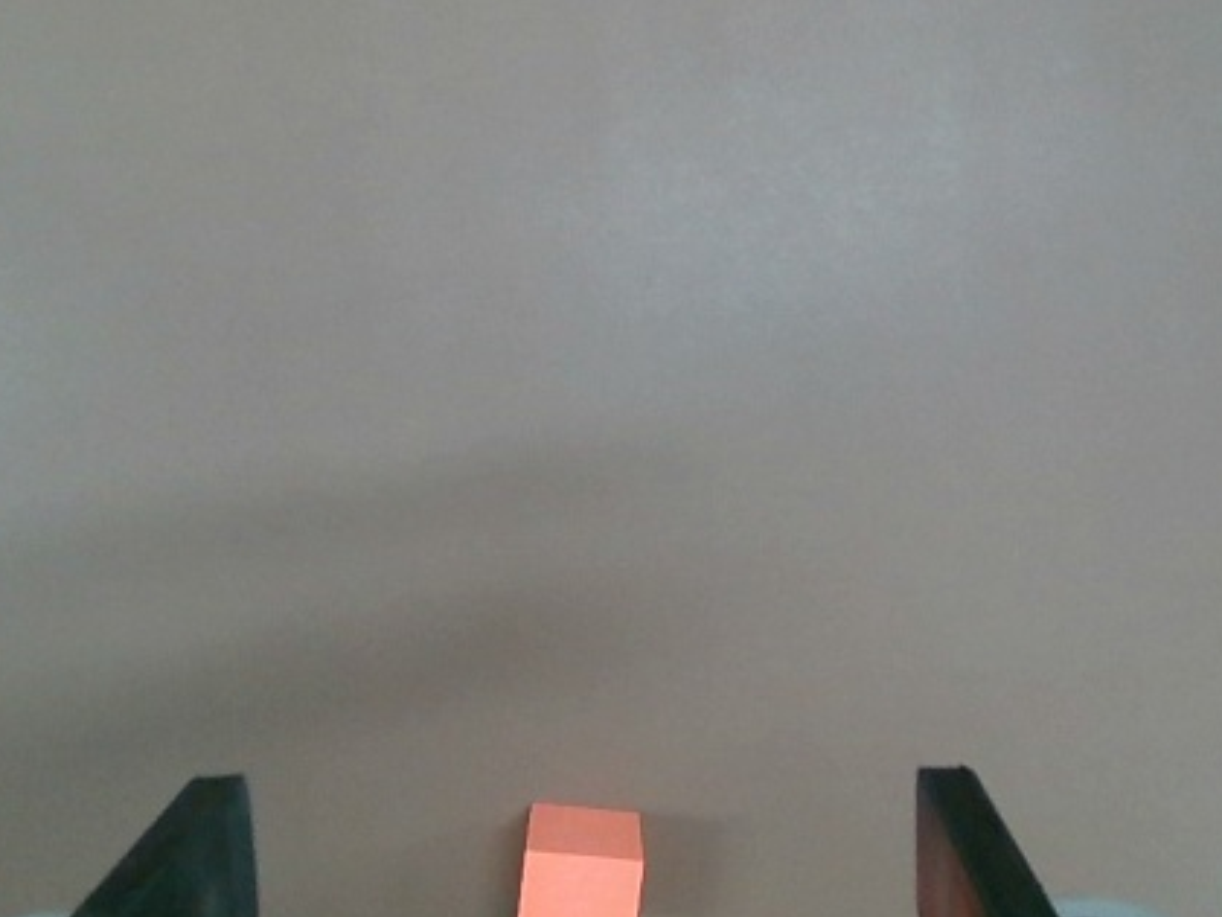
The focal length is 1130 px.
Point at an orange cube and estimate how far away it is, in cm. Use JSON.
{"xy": [583, 886], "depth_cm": 59.1}
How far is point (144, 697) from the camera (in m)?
0.63
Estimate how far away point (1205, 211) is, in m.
0.64
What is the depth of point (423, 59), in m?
0.62
